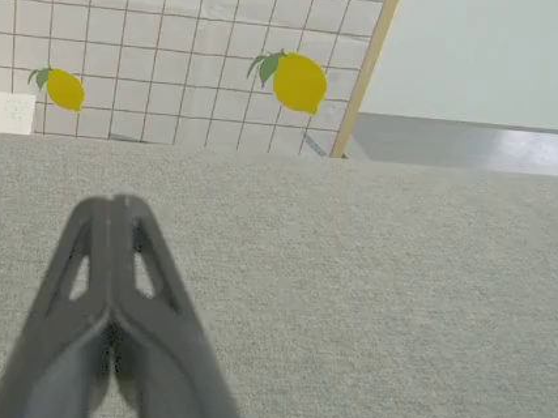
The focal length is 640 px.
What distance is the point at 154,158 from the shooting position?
40.2 cm

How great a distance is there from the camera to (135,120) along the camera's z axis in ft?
3.069

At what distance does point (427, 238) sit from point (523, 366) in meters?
0.091

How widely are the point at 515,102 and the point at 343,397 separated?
113.9 centimetres

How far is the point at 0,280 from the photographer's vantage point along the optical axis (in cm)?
26.7

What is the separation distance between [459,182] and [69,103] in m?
0.602

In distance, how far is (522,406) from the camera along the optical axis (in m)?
0.299

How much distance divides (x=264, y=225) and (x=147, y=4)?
57.5cm

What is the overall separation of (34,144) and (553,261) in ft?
0.996

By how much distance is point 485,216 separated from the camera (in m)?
0.439

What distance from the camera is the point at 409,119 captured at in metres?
1.276

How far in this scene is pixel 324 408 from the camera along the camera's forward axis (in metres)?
0.266

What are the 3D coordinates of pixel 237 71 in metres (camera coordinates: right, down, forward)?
(-0.060, -0.200, 0.932)

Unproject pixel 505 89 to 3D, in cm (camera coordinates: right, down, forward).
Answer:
(38.8, -21.8, 128.4)

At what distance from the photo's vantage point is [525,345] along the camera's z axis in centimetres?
33.4

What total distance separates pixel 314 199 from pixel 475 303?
0.335ft

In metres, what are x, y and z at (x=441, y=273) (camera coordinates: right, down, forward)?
(0.078, 0.032, 0.364)

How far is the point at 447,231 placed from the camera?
1.335 ft
